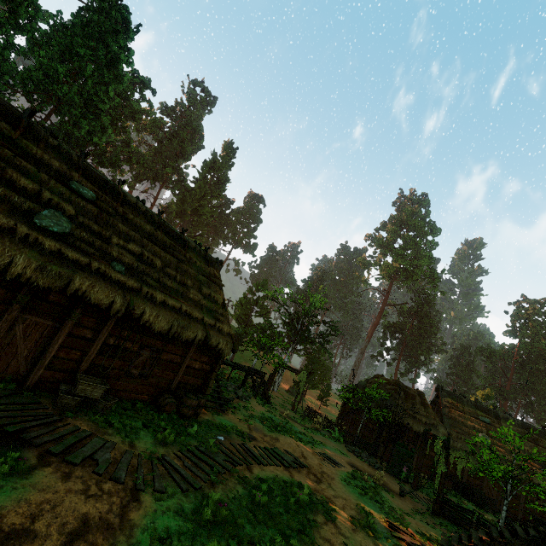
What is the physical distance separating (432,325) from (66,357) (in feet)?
212

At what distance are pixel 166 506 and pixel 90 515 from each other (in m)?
1.63

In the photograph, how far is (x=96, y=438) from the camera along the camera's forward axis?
7262 millimetres

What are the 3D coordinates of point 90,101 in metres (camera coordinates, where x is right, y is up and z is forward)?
(-19.53, 18.34, 29.27)

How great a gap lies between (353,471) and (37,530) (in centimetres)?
1372

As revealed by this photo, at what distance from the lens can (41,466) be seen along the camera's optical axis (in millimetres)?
5570

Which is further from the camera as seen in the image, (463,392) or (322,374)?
(463,392)

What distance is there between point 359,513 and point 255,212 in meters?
57.0

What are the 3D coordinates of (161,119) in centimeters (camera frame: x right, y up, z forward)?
(-2165, 2978, 5309)

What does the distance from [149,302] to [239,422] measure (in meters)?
8.32

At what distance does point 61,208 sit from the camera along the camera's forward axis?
9.30m

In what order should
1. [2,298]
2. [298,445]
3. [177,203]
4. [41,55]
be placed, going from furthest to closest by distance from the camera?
[177,203] > [41,55] > [298,445] > [2,298]

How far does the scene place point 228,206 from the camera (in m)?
59.2

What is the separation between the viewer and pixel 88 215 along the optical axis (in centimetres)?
1009

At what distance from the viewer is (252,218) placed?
201 ft

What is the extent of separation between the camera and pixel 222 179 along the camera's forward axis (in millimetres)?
53875

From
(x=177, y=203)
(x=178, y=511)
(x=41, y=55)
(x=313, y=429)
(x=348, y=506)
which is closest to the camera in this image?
(x=178, y=511)

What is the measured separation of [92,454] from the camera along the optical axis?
662 centimetres

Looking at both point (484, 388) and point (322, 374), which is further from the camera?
point (484, 388)

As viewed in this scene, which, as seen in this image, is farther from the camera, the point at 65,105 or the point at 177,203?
the point at 177,203

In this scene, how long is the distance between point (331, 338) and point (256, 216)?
36049mm

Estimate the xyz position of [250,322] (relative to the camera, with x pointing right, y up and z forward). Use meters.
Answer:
(-3.88, -8.56, 46.81)

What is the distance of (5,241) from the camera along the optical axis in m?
7.12
